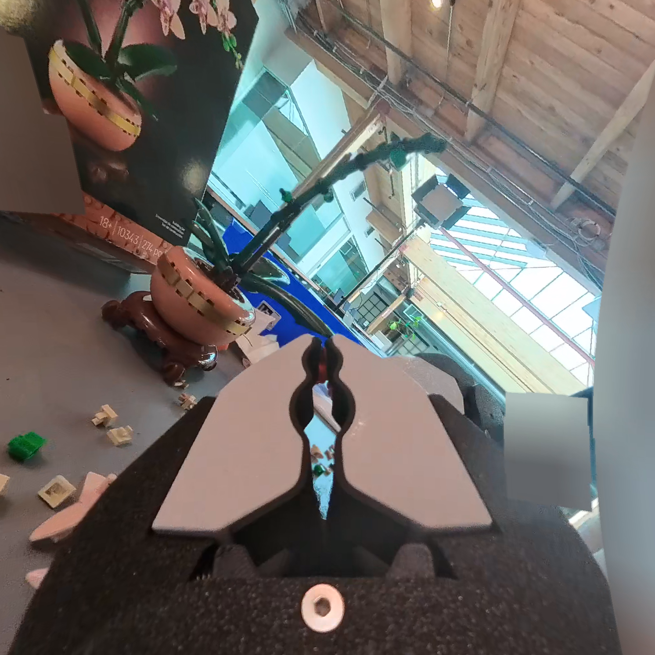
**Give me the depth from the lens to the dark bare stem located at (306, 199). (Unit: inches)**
10.2

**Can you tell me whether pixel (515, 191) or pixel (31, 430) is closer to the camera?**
pixel (31, 430)

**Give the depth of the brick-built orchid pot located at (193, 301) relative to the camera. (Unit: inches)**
9.3

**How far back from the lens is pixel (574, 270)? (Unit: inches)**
153.8

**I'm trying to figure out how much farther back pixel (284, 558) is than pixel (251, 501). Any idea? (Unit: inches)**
3.8

